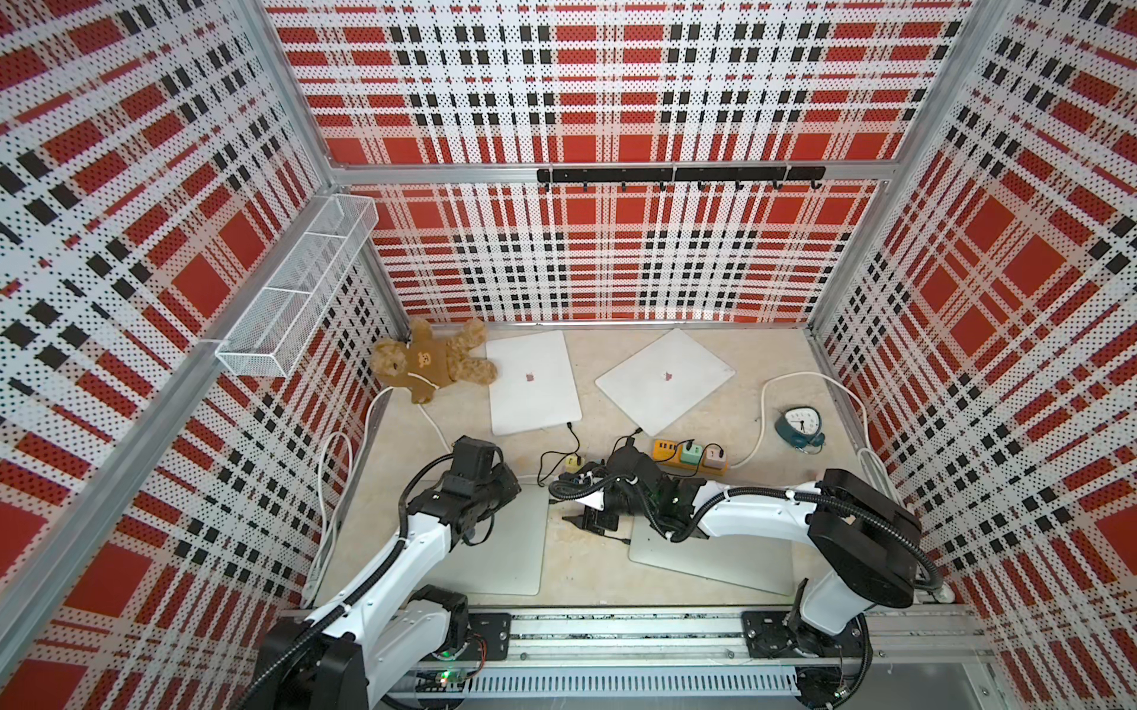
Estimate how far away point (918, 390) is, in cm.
89.4
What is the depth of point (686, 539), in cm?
60.8
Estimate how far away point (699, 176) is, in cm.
89.9
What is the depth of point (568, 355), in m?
1.153
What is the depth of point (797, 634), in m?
0.662
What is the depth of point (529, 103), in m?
0.823
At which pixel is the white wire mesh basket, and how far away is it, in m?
(269, 338), 0.695 m
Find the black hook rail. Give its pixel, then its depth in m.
(624, 176), 0.897 m
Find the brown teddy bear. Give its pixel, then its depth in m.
(423, 362), 1.047 m
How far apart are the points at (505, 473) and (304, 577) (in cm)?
46.9
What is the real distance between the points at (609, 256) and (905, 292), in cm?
66.8
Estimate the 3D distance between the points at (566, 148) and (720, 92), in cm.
31.2
